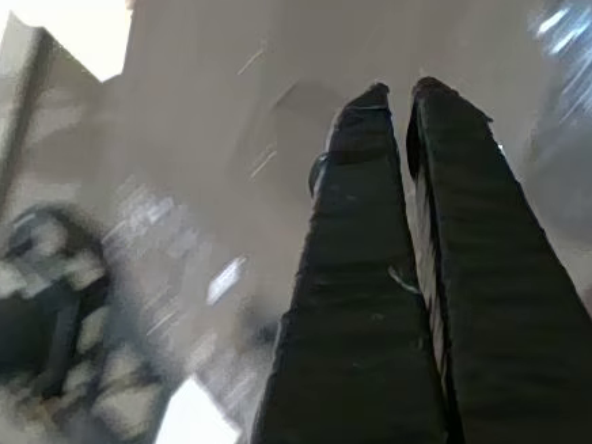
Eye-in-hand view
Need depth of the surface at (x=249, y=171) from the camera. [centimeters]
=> I'd estimate 28.7 cm.
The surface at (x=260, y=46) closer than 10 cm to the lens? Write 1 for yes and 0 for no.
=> 0
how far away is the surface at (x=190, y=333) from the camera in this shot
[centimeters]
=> Depth: 31.0 cm.
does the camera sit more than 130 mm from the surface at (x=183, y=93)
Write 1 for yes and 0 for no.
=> 1
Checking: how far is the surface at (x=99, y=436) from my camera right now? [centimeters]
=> Maybe 65.6 cm.
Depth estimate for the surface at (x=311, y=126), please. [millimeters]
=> About 264 mm from the camera.
